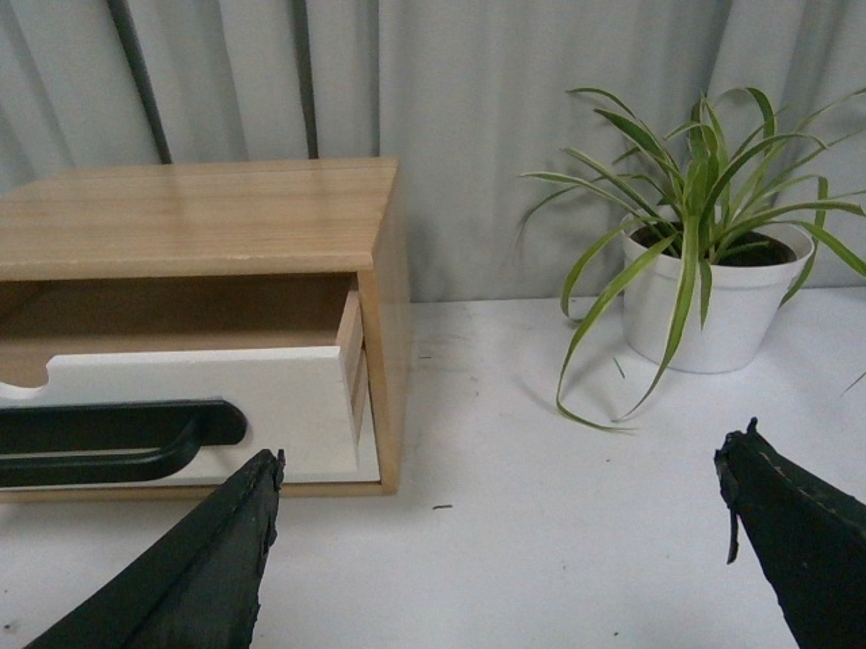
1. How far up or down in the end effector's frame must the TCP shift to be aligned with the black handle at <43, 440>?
down 4.5 in
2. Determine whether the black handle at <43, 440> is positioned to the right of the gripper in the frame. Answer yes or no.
no
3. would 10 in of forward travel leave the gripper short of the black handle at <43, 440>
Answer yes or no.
no
